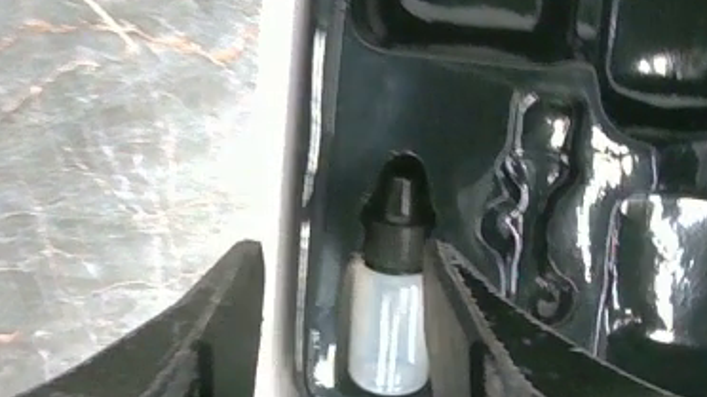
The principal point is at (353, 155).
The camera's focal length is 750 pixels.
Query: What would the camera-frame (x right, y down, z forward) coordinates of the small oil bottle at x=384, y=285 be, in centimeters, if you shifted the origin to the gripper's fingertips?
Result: 0.9, 1.0, 2.9
